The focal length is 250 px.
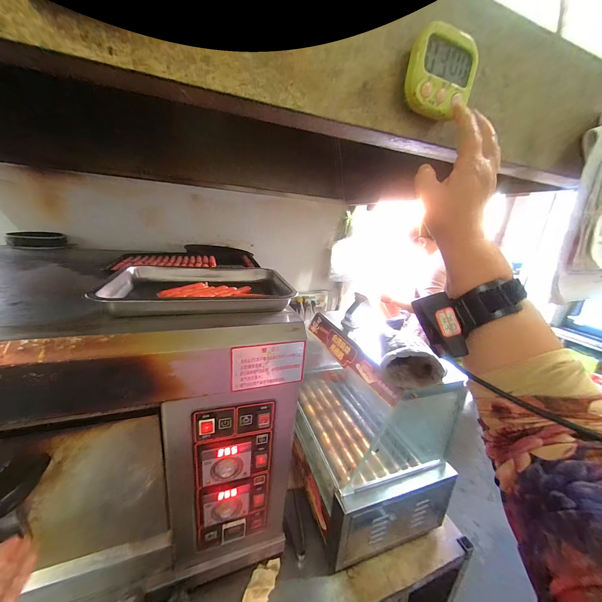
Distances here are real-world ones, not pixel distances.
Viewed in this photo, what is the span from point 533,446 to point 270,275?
0.566m

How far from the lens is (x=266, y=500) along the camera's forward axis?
0.572 m

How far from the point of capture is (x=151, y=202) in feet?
3.737

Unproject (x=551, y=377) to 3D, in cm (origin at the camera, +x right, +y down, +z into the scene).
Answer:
(21.4, 6.5, 21.7)

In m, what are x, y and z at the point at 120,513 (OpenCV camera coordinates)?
(-0.339, 0.398, 0.477)

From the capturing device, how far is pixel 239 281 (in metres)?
0.669

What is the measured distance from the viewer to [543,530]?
0.185 m

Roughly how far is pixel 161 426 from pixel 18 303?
32.0 centimetres

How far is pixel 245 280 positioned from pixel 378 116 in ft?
1.565

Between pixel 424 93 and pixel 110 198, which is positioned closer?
pixel 424 93

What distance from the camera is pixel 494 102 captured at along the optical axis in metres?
0.321

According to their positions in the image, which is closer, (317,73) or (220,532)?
(317,73)

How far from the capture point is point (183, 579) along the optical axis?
0.547 m

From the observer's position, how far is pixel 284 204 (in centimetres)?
129.0

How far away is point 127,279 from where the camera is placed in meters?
0.545

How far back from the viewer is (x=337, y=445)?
0.748m

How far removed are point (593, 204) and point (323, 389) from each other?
864mm

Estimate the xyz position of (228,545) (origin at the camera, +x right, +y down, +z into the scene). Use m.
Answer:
(-0.165, 0.553, 0.576)

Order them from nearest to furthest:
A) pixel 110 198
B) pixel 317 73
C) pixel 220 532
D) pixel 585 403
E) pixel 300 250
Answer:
pixel 585 403 < pixel 317 73 < pixel 220 532 < pixel 110 198 < pixel 300 250

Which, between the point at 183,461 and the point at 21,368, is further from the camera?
the point at 183,461

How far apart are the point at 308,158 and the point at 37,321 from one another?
3.801ft

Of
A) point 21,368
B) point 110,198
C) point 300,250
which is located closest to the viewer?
point 21,368

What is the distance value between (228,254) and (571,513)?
3.091 feet
